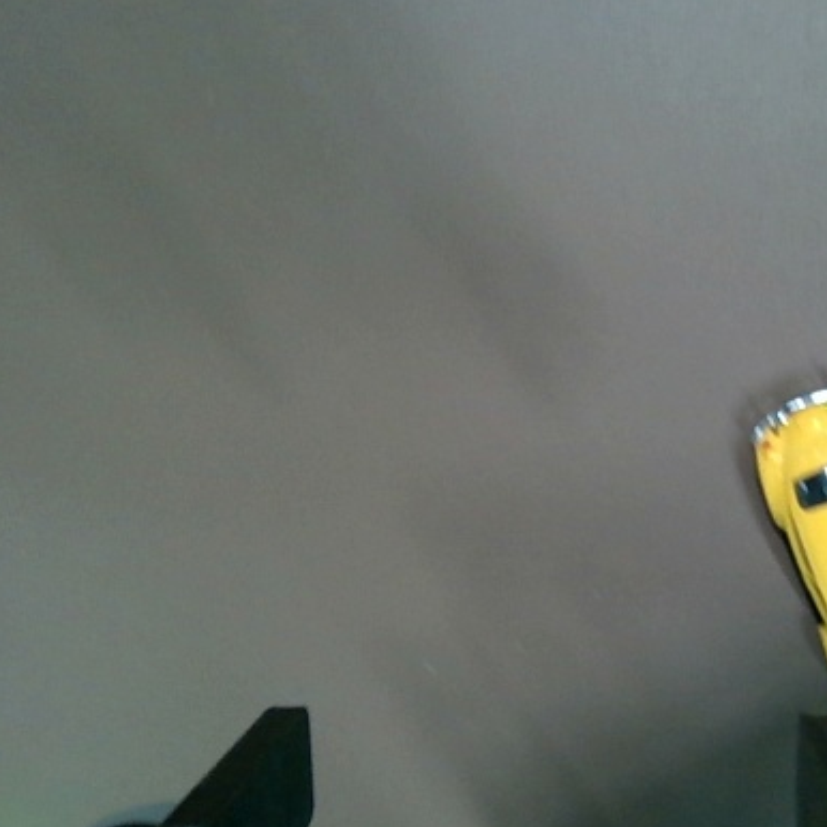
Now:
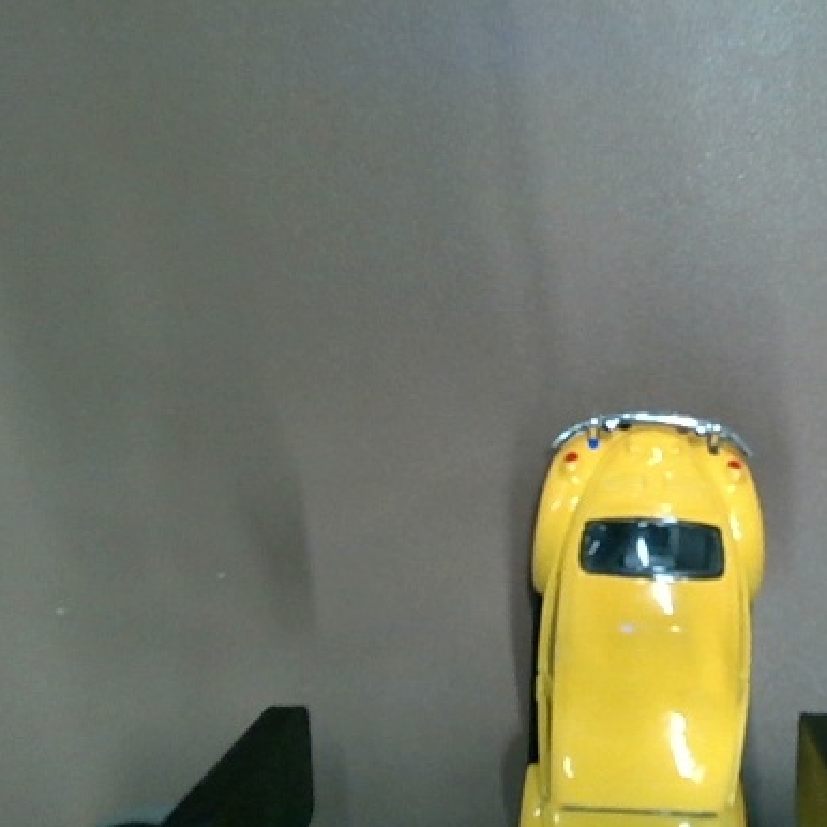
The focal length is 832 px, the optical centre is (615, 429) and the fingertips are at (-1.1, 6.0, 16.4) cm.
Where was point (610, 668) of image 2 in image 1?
out of view
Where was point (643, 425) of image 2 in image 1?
[801, 411]
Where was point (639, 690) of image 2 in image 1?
out of view
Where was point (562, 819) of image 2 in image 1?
out of view
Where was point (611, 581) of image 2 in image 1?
[823, 508]
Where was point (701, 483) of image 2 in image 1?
out of view
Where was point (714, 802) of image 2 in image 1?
out of view
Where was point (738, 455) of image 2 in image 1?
out of view
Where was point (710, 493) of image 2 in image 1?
out of view
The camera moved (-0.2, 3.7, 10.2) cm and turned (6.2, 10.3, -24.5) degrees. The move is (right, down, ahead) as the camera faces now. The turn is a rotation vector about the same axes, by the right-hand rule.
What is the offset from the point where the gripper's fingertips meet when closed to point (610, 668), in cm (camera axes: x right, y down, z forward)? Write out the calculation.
Match in image 1: out of view, so can't triangulate
Estimated depth ~ 15.0 cm
Right of the camera = (x - centre x) * depth / focal length = (610 - 615) * 15.0 / 832 = -0.1 cm
Down from the camera = (y - centre y) * depth / focal length = (668 - 429) * 15.0 / 832 = 4.3 cm
From the fingertips = (right, down, depth) - fingertips = (-0.1, 4.3, 15.0) - (-1.1, 6.0, 16.4) = (1.0, -1.7, -1.4) cm
Is that point where the fingertips would close? maybe
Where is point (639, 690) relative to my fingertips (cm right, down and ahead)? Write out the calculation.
Match in image 1: out of view, so can't triangulate
Estimated depth ~ 15.0 cm
Right of the camera = (x - centre x) * depth / focal length = (639 - 615) * 15.0 / 832 = 0.4 cm
Down from the camera = (y - centre y) * depth / focal length = (690 - 429) * 15.0 / 832 = 4.7 cm
From the fingertips = (right, down, depth) - fingertips = (0.4, 4.7, 15.0) - (-1.1, 6.0, 16.4) = (1.5, -1.3, -1.4) cm
Is that point where the fingertips would close? maybe
